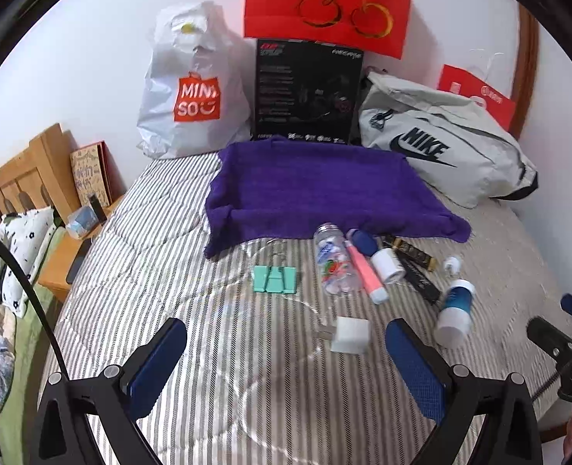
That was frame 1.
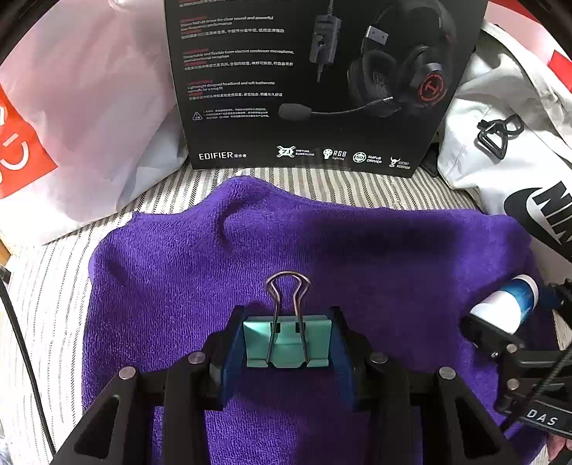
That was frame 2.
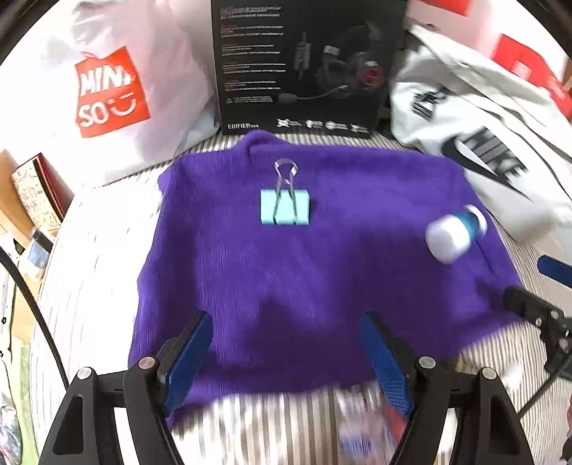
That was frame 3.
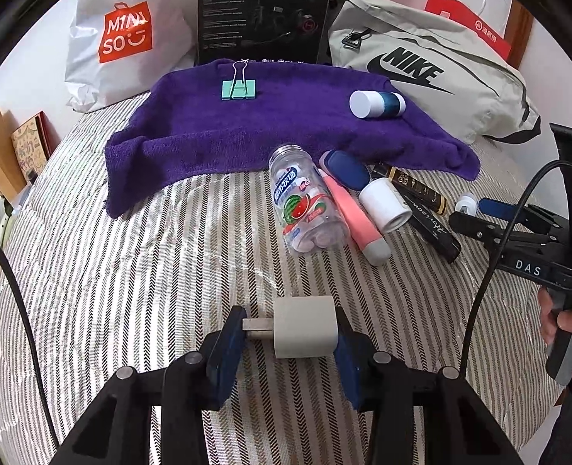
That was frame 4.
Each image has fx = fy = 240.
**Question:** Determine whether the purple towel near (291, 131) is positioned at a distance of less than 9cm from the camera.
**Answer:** No.

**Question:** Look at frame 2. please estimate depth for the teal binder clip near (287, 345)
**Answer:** 10.0cm.

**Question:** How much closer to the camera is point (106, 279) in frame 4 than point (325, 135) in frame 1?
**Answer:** 36.0cm.

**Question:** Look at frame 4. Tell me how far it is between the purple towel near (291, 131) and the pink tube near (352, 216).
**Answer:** 7.7cm.

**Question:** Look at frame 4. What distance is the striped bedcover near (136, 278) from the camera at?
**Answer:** 12.8cm.

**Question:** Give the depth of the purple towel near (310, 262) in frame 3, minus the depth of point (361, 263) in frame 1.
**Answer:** -6.0cm.

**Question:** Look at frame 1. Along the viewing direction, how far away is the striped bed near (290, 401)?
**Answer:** 15.7cm.

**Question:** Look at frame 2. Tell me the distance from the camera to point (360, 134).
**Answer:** 17.1cm.

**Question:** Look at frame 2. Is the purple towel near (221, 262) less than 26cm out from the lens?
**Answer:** Yes.

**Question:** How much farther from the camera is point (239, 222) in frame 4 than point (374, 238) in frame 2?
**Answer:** 2.6cm.

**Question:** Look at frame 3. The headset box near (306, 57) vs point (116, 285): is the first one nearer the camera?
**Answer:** No.

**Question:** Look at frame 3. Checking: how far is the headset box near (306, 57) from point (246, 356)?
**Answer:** 29.2cm.

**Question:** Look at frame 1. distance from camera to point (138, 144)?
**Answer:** 42.8cm.

